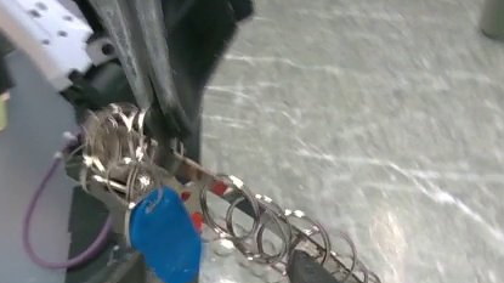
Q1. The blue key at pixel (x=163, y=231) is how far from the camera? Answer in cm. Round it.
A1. 14

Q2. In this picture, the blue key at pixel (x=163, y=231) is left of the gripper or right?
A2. left

